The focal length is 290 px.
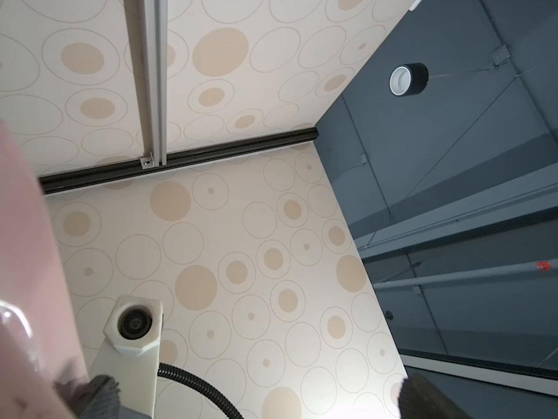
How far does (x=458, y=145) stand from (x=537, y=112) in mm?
514

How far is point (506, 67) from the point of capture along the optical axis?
88.86 inches

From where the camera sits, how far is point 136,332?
0.18 meters

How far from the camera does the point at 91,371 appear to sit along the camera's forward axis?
0.17m

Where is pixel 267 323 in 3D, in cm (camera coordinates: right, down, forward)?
(-3.3, 28.1, 74.9)

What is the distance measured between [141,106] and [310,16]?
0.36 meters

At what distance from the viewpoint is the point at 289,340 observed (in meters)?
0.76

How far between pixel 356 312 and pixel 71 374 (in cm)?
85.9

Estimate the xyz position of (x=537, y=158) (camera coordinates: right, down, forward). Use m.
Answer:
(1.745, -0.313, 2.150)

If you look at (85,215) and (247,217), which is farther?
(247,217)

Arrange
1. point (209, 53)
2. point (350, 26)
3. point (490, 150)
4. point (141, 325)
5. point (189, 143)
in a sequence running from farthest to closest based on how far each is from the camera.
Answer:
point (490, 150), point (189, 143), point (350, 26), point (209, 53), point (141, 325)

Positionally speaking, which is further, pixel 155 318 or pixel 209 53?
pixel 209 53

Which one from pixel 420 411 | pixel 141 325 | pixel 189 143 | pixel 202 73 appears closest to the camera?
pixel 420 411

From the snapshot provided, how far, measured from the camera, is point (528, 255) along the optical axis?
2181 mm

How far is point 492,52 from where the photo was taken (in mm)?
2318

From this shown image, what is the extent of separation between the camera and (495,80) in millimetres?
2318

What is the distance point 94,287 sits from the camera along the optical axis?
623 millimetres

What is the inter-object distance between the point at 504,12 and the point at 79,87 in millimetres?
2824

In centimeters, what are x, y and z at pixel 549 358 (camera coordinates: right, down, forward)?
(185.3, 96.8, 212.0)

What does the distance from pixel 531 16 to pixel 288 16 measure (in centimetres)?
244.8

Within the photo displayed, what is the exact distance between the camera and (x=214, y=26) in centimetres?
47.8

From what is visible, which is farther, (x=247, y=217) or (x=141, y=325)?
(x=247, y=217)

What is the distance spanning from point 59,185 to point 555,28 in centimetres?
281.5
